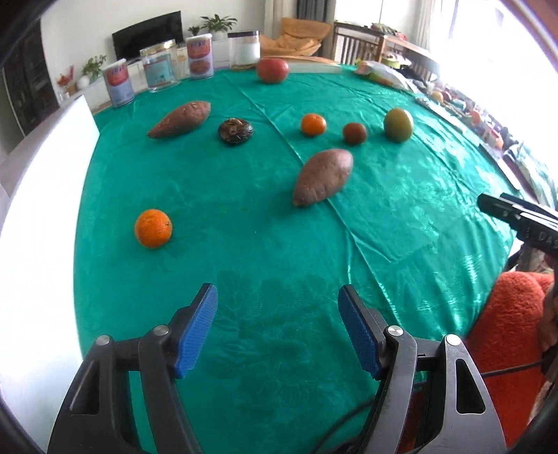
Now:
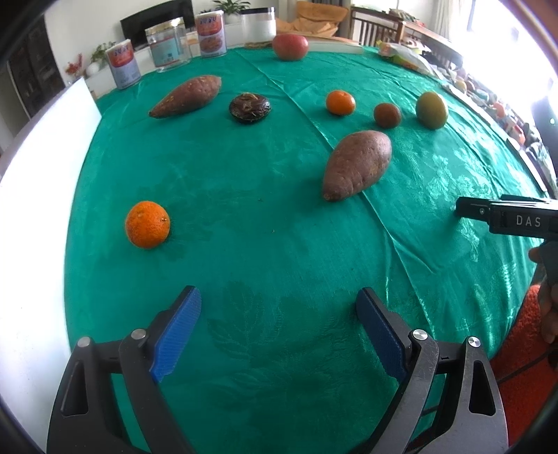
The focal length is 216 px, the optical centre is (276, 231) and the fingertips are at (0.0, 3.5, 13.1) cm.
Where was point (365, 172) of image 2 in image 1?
[327, 183]
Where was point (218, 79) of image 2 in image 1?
[208, 104]
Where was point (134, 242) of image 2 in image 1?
[143, 242]
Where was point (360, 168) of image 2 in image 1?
[322, 180]
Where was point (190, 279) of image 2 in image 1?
[191, 271]
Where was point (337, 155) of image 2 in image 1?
[305, 171]
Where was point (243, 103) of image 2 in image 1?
[229, 127]
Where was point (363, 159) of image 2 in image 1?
[325, 173]
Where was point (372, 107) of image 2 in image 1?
[343, 126]
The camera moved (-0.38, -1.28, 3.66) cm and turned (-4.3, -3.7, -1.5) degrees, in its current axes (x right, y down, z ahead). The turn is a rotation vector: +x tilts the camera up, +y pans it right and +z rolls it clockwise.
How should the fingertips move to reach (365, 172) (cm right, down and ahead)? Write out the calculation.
Same point in image 1: (327, 183)
Lens distortion: too large to triangulate
Depth: about 12.6 cm
Right of the camera: about 5.7 cm
Down from the camera: about -3.8 cm
From the fingertips = (right, down, depth) - fingertips = (5.7, -3.8, 12.6) - (0.0, 3.5, 13.1) = (5.7, -7.3, -0.5) cm
Between the fingers? no
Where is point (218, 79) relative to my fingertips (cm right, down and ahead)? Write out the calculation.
Same point in image 1: (208, 104)
Lens distortion: too large to triangulate
Depth: about 20.9 cm
Right of the camera: about -7.0 cm
Down from the camera: about -18.6 cm
From the fingertips = (right, down, depth) - fingertips = (-7.0, -18.6, 20.9) - (0.0, 3.5, 13.1) = (-7.0, -22.1, 7.8) cm
Between the fingers? no
